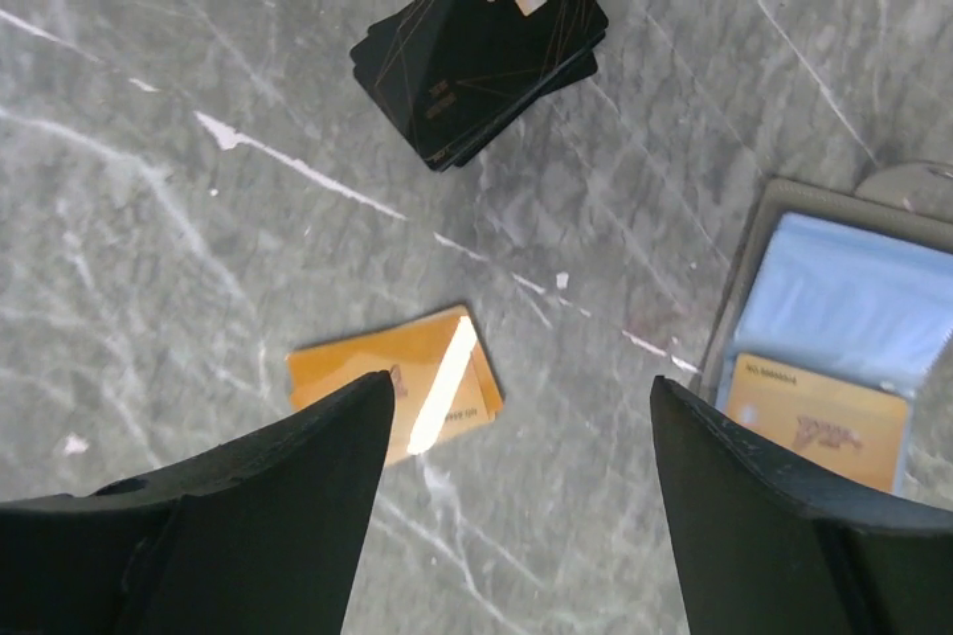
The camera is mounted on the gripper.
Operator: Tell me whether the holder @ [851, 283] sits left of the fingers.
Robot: no
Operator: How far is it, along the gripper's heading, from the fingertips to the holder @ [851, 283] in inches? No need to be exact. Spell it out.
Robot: four inches
